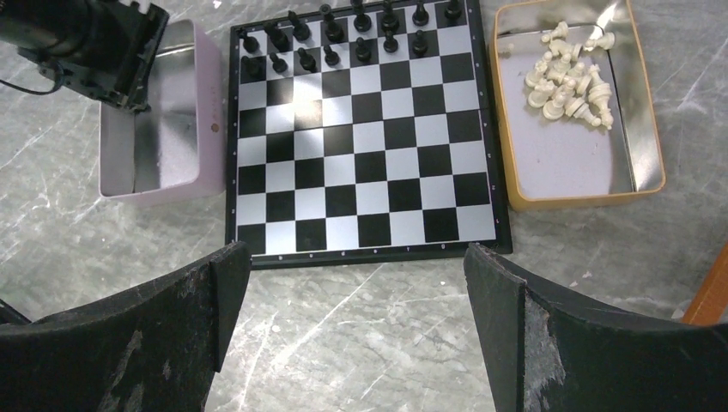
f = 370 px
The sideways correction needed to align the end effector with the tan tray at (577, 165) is 20.3 cm right.
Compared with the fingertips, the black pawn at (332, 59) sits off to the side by 3.6 cm left.
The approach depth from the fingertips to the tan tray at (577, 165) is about 17.7 cm.
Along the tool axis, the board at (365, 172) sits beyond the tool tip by 18.3 cm.
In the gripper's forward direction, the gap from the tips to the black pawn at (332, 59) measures 29.2 cm.
